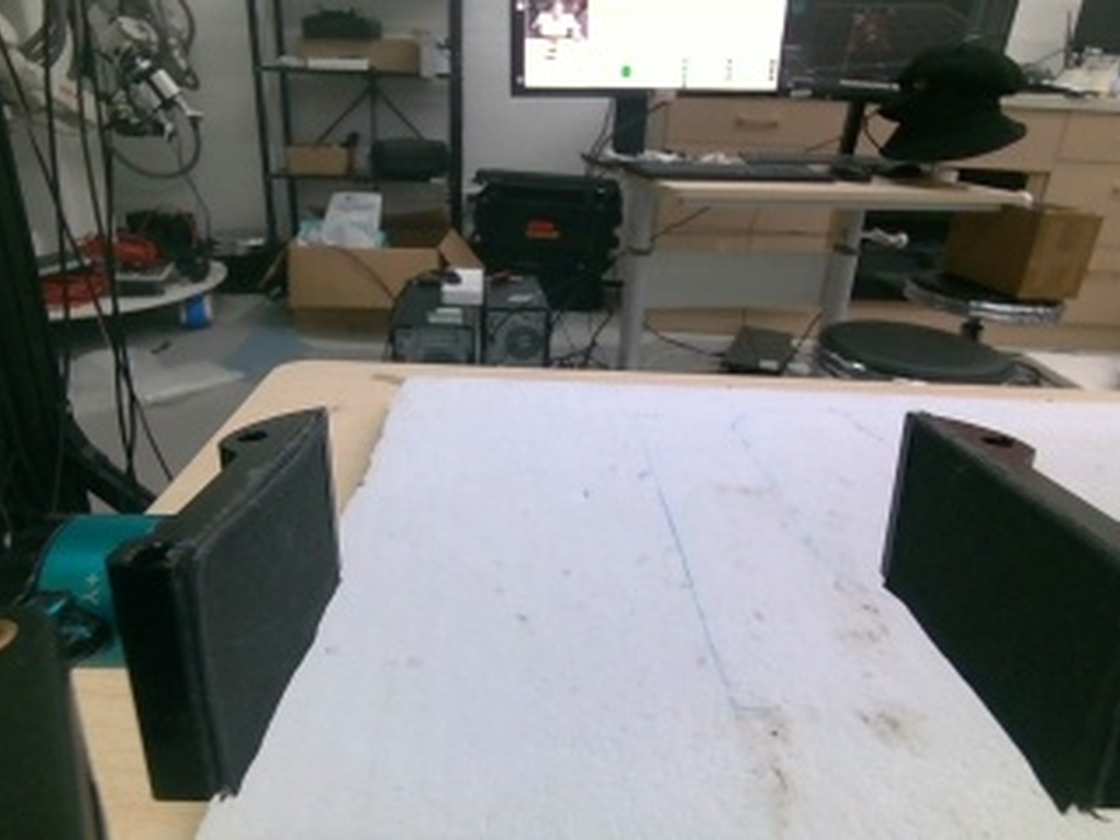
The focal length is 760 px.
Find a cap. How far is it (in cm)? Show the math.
Location: (957, 78)
Opposite edges: (947, 47), (954, 159)
Apparent size = √((954 − 947)² + (159 − 47)²) = 112 px
True size ≈ 21.8 cm
Depth = focal length × true size ÷ apparent size = 760 × 21.8 ÷ 112 = 147.9 cm
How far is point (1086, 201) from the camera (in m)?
2.564
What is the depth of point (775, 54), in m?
1.689
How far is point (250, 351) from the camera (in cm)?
239.3
